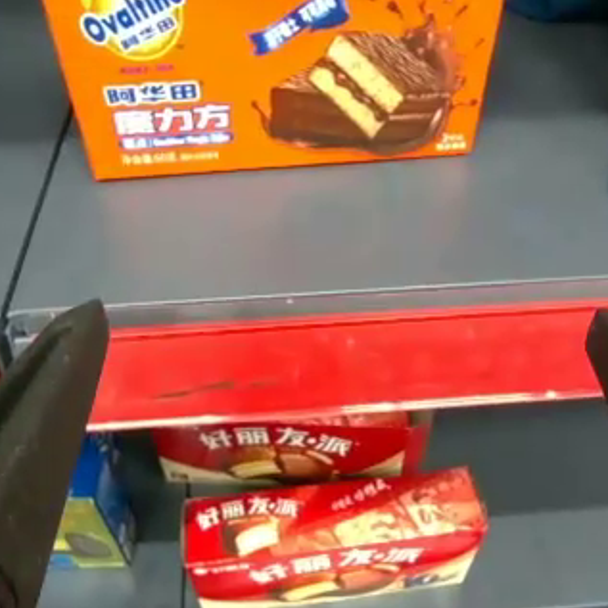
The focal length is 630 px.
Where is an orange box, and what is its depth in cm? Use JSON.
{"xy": [271, 75], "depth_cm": 26.3}
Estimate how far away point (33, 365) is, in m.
0.099
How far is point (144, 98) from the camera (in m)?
0.264
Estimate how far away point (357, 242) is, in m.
0.262
